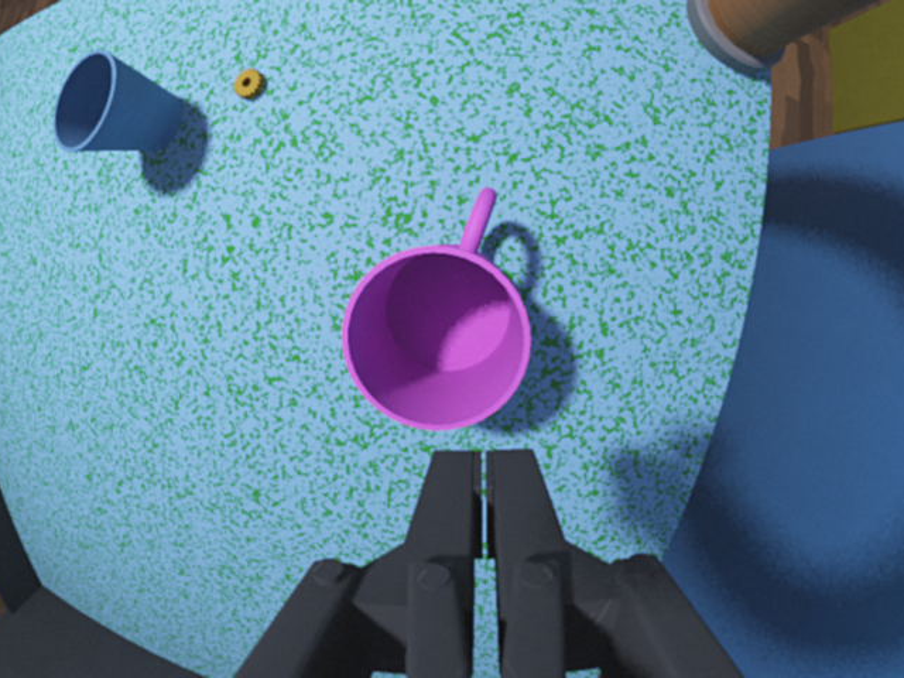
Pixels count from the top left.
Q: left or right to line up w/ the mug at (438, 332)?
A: Left.
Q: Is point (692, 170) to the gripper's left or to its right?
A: Right.
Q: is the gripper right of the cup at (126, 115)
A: Yes.
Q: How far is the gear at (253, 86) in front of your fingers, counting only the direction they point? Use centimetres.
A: 20.4 cm.
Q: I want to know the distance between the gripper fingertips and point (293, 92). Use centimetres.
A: 30.2 cm.
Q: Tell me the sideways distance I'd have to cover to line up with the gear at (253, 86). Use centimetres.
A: Left 16.7 cm.
